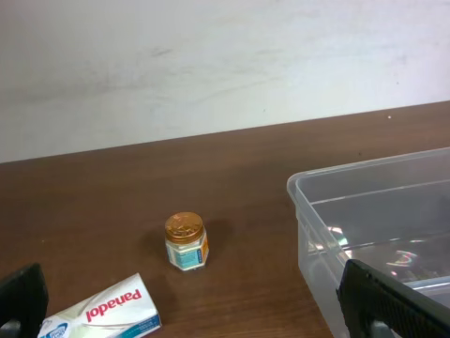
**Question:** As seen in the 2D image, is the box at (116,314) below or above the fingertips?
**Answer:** below

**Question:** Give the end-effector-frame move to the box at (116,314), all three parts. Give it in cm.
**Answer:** left by 7, down by 15 and forward by 11

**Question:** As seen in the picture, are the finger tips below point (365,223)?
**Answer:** yes

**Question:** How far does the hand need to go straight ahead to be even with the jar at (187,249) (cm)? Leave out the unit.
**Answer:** 17

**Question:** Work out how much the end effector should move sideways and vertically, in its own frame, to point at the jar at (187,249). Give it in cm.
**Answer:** left by 1 and down by 13

